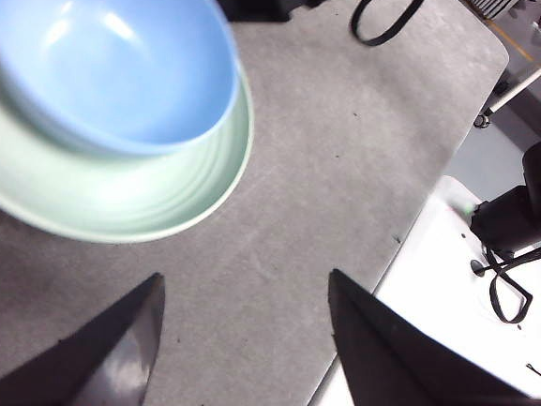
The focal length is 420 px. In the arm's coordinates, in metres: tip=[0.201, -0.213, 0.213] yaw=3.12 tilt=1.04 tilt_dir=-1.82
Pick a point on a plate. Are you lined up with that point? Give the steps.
Plate: pixel (101, 210)
Spot straight below the gripper: (138, 401)
Gap right in the picture: about -0.047 m
Gap up in the picture: about 0.103 m
Picture right, in the arm's axes = (cos(yaw), sin(yaw)) = (cos(3.12), sin(3.12)) = (-1.000, 0.022)
Picture up, in the arm's axes = (-sin(yaw), cos(yaw)) = (-0.022, -1.000)
Move = gap right * picture right + gap up * picture up = -0.047 * (-1.000, 0.022) + 0.103 * (-0.022, -1.000) = (0.045, -0.104) m
New position = tip + move = (0.201, -0.213) + (0.045, -0.104) = (0.246, -0.317) m
Length of the move = sqrt(0.045^2 + (-0.104)^2) = 0.113 m
Lined up (within 0.02 m)? 0.113 >= 0.02, so no
